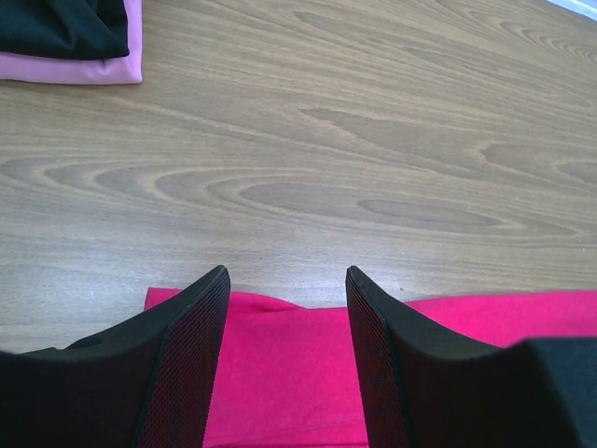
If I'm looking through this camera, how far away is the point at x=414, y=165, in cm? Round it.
Relative to the camera, the point at x=414, y=165 sits at a depth of 32 cm.
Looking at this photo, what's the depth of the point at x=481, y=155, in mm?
From the lens, the point at x=481, y=155 is about 356 mm away.
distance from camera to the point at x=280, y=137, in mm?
Seen from the camera, the point at x=280, y=137 lies at a depth of 282 mm.
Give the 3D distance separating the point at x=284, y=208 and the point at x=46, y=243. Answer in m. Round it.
The actual distance between the point at x=284, y=208 and the point at x=46, y=243 is close to 0.15 m.
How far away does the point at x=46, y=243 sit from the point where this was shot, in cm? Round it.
The point at x=46, y=243 is at a depth of 21 cm.
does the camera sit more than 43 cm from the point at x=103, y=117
No.
